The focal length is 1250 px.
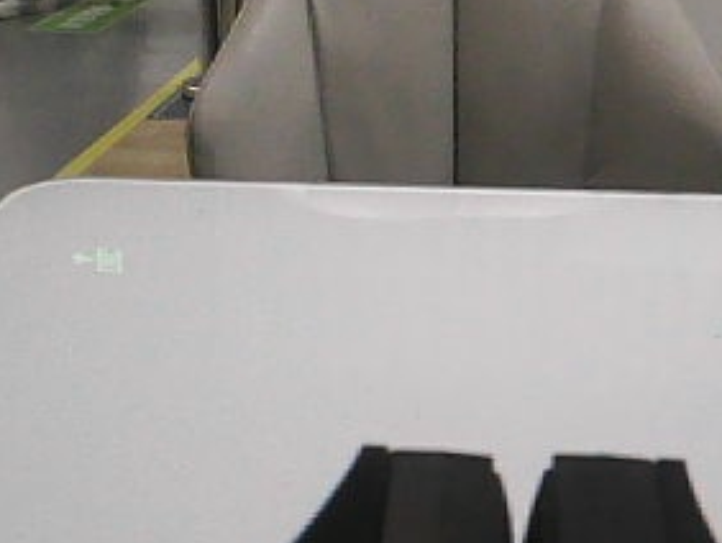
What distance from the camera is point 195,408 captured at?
0.623 m

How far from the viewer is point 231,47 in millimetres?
1078

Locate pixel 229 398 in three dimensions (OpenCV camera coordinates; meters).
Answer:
(-0.064, 0.062, 0.631)

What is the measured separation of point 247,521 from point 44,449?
115 mm

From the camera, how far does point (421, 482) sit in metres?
0.110

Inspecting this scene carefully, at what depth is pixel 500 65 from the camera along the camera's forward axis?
45.89 inches

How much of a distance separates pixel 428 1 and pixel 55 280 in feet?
1.737

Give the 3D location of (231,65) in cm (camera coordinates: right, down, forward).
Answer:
(-10.6, -17.1, 106.5)

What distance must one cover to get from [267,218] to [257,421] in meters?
0.278

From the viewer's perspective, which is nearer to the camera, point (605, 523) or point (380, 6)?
point (605, 523)

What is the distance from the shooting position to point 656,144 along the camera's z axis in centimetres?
109.1

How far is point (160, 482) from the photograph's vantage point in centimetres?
56.1

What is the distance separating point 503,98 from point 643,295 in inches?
18.55

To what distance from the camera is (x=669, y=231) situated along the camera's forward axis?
828 millimetres

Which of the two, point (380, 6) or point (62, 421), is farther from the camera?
point (380, 6)

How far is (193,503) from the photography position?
54.5 centimetres

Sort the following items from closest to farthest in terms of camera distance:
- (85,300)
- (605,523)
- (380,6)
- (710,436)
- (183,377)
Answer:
(605,523)
(710,436)
(183,377)
(85,300)
(380,6)

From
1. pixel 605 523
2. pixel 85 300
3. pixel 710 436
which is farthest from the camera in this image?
pixel 85 300

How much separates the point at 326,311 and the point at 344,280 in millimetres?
47

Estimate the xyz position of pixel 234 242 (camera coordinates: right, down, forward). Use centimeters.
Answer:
(-8.0, -1.9, 82.6)

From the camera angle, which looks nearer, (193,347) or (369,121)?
(193,347)

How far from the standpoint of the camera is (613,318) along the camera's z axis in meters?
0.704

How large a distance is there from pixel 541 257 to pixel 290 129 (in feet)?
1.199
